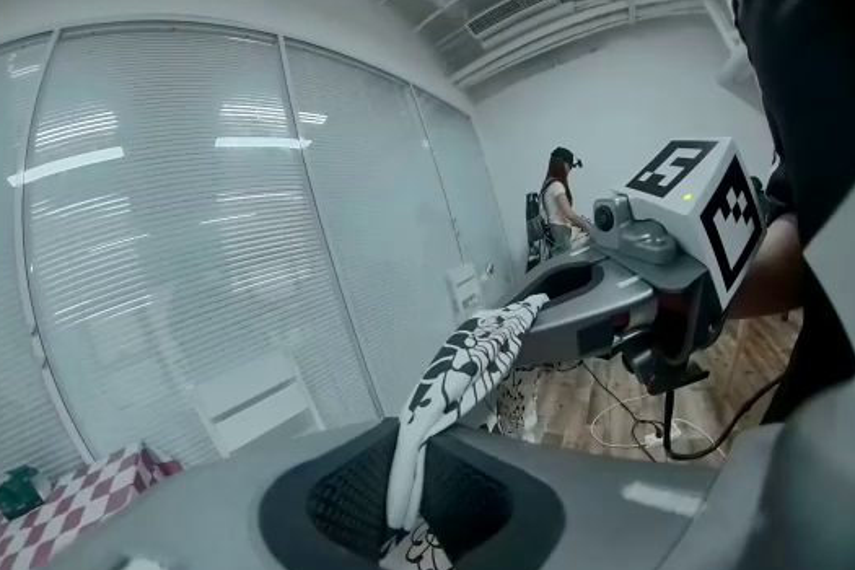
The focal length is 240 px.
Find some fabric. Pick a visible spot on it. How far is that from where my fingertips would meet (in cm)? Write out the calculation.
Where the fingertips would meet: at (414, 415), depth ≈ 11.0 cm
Fabric: at (471, 362), depth ≈ 9.6 cm
Ahead = object depth − fingertip depth = 9.6 − 11.0 = -1.4 cm
Right of the fingertips ≈ 2.2 cm
Down from the fingertips ≈ -2.9 cm
Total distance = √(ahead² + right² + down²) = √((-1.4)² + 2.2² + (-2.9)²) = 3.9 cm
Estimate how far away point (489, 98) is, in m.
2.16
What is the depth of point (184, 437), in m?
0.58
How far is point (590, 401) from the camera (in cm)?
110.8
